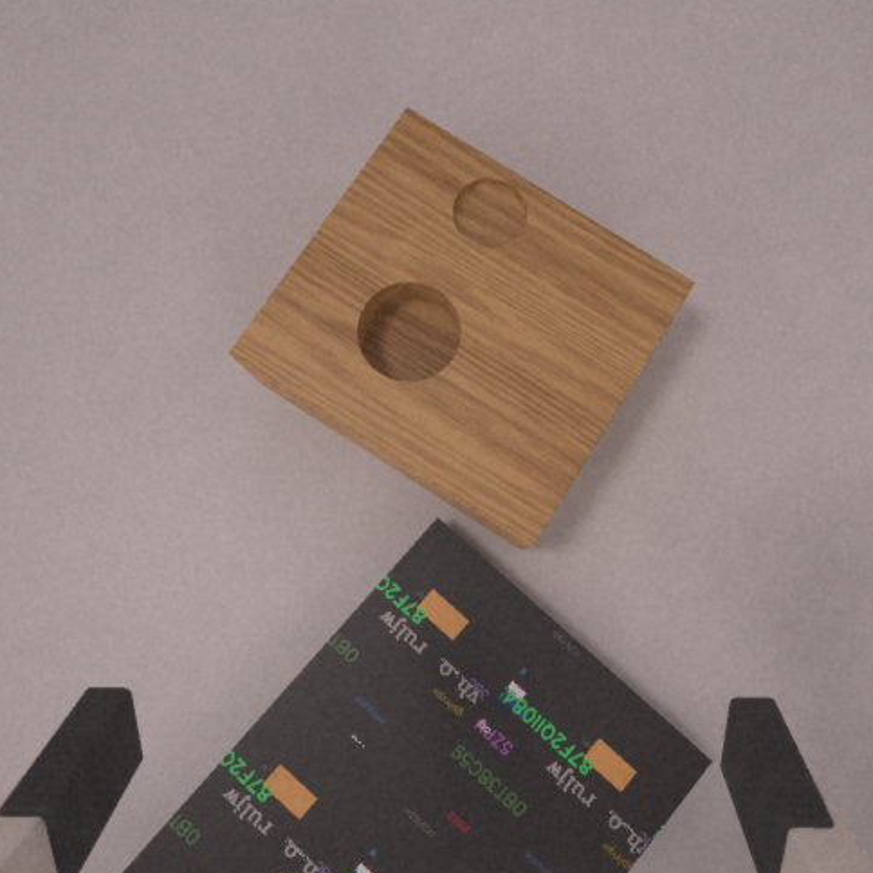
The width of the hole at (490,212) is 2.8 centimeters.
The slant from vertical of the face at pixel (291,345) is 90 degrees.
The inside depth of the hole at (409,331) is 2.1 centimeters.
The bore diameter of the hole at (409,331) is 3.8 centimeters.
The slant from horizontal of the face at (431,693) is 0 degrees.
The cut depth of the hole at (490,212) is 0.5 centimeters.
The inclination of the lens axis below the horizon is 81 degrees.
